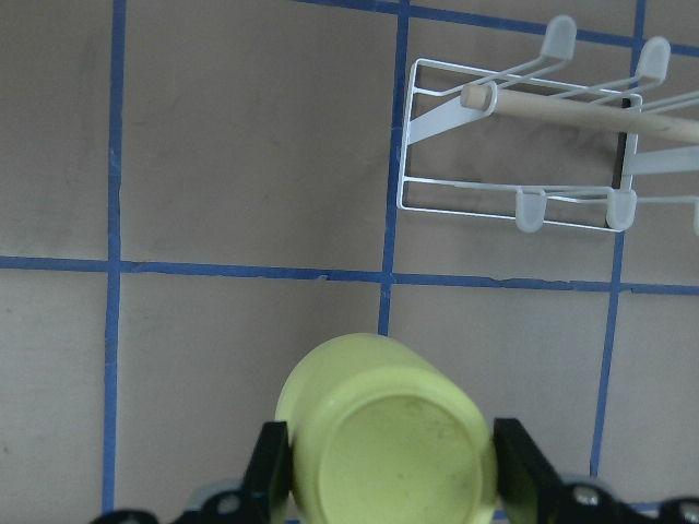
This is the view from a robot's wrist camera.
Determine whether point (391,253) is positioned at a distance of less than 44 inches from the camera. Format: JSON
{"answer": true}
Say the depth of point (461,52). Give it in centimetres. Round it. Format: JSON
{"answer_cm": 46}
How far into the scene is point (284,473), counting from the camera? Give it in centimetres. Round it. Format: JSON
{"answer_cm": 12}
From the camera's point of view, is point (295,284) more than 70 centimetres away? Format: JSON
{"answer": false}
